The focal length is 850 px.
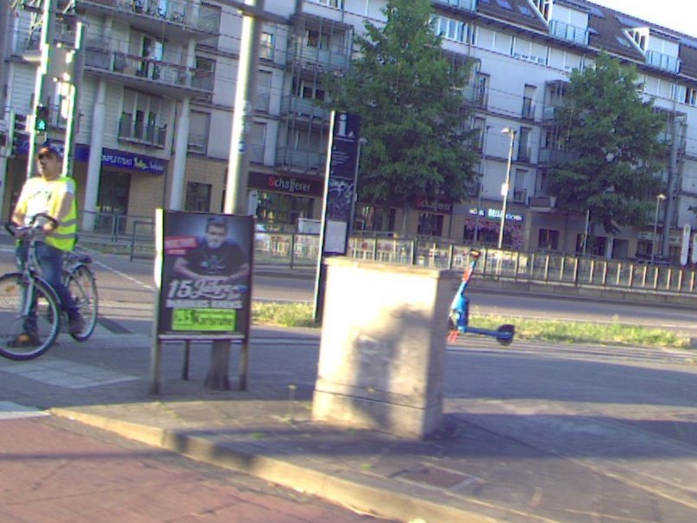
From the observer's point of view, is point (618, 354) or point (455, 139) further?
point (455, 139)

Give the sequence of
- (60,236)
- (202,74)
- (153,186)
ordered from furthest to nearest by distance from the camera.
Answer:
(153,186), (202,74), (60,236)

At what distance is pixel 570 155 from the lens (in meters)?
56.2

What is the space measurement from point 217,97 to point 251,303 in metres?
42.6

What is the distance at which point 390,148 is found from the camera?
147 ft

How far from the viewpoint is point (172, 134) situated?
46.3 meters

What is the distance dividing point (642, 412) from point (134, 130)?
39.6 m

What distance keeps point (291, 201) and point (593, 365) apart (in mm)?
40865

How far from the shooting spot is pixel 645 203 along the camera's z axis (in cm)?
5078

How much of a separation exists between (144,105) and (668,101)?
3842cm

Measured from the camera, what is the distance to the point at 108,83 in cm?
4230

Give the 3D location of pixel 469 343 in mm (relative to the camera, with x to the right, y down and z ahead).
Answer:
(1610, 1043, 11135)

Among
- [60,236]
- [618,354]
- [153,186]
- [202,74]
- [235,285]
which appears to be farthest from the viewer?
[153,186]

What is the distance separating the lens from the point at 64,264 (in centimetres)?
833

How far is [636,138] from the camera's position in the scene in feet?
171

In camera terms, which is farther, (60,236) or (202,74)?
(202,74)

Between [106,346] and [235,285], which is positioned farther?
[106,346]

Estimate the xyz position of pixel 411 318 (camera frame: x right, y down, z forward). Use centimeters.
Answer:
(40, 34, 530)

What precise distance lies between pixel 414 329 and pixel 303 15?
262cm

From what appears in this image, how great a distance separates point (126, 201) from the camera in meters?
46.3

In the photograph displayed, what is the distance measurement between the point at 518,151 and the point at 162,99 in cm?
2323

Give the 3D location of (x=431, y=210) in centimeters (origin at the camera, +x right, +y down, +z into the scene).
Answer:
(530, -311, 5347)

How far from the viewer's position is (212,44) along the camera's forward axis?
156 ft
